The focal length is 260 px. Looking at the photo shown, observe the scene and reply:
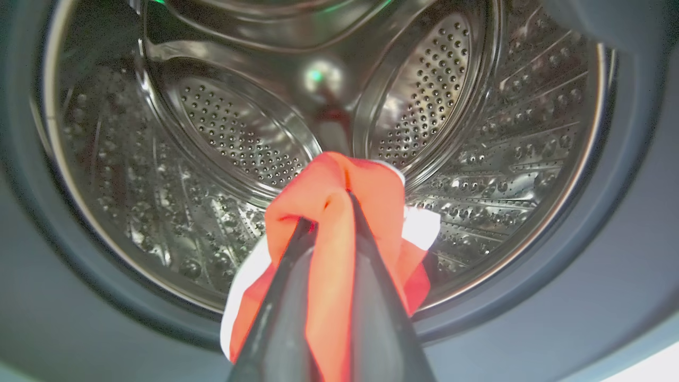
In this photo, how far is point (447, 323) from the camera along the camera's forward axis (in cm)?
23.2

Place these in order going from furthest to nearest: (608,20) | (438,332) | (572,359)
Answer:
(438,332) → (572,359) → (608,20)

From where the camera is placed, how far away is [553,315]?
174mm

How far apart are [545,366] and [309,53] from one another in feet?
1.38

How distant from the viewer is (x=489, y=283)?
0.23 metres

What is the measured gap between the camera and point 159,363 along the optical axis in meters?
0.16

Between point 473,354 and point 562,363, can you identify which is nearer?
point 562,363

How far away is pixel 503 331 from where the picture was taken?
7.75 inches

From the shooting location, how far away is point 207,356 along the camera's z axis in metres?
0.19

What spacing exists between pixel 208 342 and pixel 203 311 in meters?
0.02

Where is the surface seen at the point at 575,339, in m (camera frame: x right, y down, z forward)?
(0.151, 0.098, 0.156)

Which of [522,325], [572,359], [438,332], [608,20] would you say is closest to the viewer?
[608,20]

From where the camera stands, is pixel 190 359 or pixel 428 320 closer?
pixel 190 359

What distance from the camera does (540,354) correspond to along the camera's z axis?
0.556 ft

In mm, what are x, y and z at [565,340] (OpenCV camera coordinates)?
(148, 101, 160)

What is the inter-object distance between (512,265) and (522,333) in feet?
0.18

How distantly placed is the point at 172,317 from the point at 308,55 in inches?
14.01

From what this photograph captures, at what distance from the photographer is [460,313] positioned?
232 mm

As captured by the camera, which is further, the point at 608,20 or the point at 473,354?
the point at 473,354

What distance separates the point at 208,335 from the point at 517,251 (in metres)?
0.27

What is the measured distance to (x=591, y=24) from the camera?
0.309 ft

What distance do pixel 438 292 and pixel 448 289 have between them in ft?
0.04

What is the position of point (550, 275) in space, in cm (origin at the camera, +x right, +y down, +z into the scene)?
(15.8, 6.7, 18.7)
